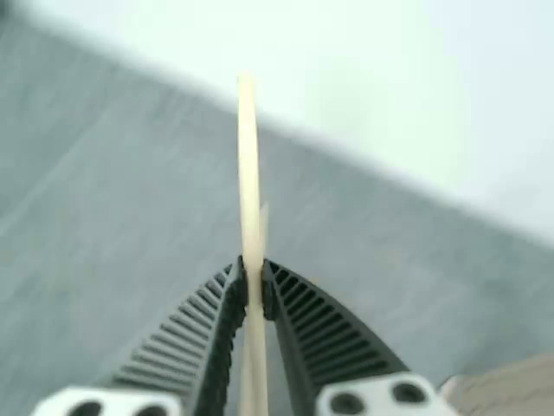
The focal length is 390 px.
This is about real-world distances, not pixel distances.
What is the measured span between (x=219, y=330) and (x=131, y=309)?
0.693 feet

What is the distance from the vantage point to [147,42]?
0.370m

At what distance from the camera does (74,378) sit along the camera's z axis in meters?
0.248

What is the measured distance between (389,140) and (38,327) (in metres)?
0.347

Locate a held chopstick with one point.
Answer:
(248,173)

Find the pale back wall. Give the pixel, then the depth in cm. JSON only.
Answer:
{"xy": [389, 79], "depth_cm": 35.8}

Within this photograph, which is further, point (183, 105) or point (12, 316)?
point (183, 105)

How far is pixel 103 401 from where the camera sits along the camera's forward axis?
73 mm

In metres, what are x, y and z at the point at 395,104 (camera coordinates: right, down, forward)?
(0.115, -0.100, 0.376)

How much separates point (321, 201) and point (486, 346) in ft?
0.694

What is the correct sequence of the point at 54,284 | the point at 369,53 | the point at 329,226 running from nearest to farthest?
1. the point at 54,284
2. the point at 369,53
3. the point at 329,226

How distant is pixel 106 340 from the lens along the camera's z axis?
0.267 m

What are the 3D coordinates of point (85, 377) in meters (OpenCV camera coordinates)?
(-0.121, 0.108, 0.250)

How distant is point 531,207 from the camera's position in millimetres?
442

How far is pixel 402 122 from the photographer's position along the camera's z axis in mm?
390

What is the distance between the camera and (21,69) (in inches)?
14.50

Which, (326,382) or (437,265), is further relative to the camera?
(437,265)

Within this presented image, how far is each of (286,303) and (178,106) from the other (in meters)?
0.348

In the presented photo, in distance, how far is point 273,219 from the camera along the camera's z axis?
1.231ft
